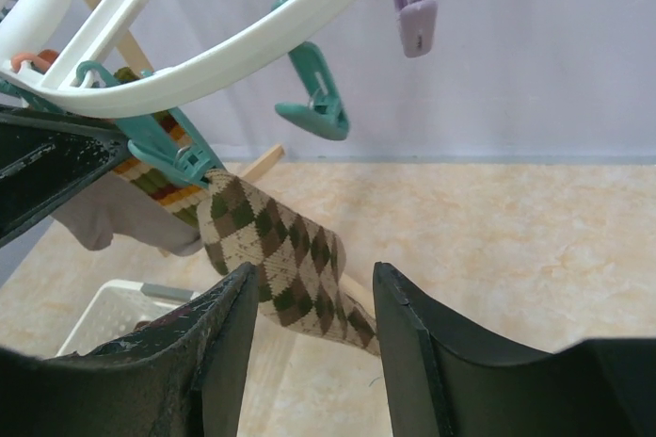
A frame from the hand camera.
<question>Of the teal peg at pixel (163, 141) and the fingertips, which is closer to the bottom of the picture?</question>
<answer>the fingertips</answer>
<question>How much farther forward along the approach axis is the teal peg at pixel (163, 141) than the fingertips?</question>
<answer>3.0 inches</answer>
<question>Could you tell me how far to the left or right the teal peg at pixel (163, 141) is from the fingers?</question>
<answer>left 3.0 inches</answer>
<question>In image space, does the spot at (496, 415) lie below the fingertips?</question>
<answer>yes</answer>
